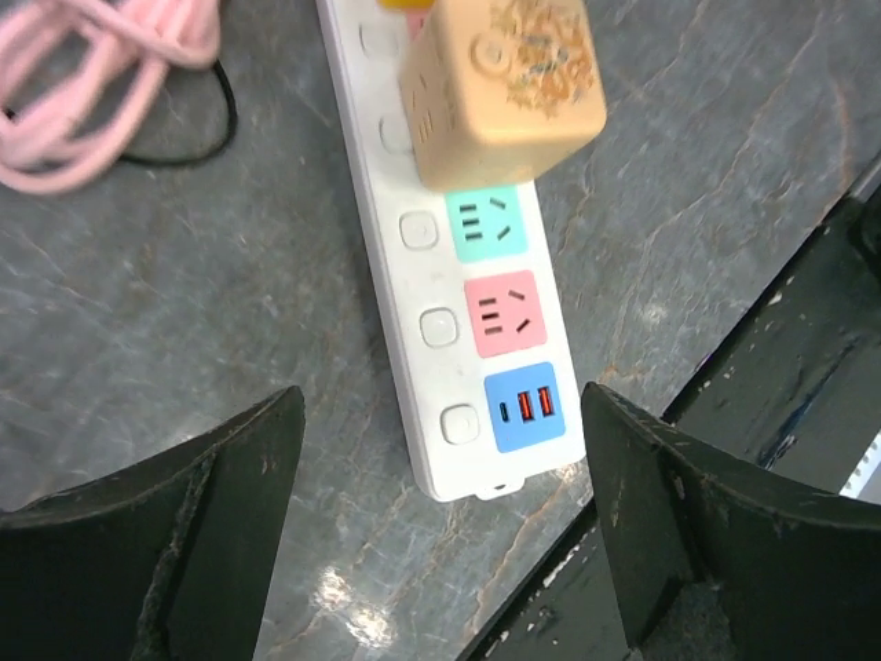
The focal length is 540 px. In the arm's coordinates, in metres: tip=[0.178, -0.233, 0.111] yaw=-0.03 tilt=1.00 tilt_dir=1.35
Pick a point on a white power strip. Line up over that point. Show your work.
White power strip: at (438, 329)
Spot straight below the gripper: (382, 394)
Gap right in the image ≈ 0.019 m
Gap up in the image ≈ 0.028 m
Image right, in the arm's axes = (cos(yaw), sin(yaw)) = (cos(-0.03), sin(-0.03)) = (1.000, -0.030)
Image up, in the arm's axes = (-sin(yaw), cos(yaw)) = (0.030, 1.000)
Move = gap right × image right + gap up × image up = 0.019 × (1.000, -0.030) + 0.028 × (0.030, 1.000) = (0.020, 0.027) m
New position = tip + move = (0.178, -0.233) + (0.020, 0.027) = (0.198, -0.206) m
Distance to move = √(0.020² + 0.027²) = 0.034 m
Already lined up (within 0.02 m)? 0.034 ≥ 0.02, so no
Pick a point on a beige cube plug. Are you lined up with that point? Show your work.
Beige cube plug: at (503, 86)
Spot straight below the gripper: (382, 394)
Gap right in the image ≈ 0.025 m
Gap up in the image ≈ 0.102 m
Image right, in the arm's axes = (cos(yaw), sin(yaw)) = (cos(-0.03), sin(-0.03)) = (1.000, -0.030)
Image up, in the arm's axes = (-sin(yaw), cos(yaw)) = (0.030, 1.000)
Move = gap right × image right + gap up × image up = 0.025 × (1.000, -0.030) + 0.102 × (0.030, 1.000) = (0.028, 0.101) m
New position = tip + move = (0.178, -0.233) + (0.028, 0.101) = (0.206, -0.132) m
Distance to move = √(0.028² + 0.101²) = 0.105 m
Lined up (within 0.02 m)? 0.105 ≥ 0.02, so no
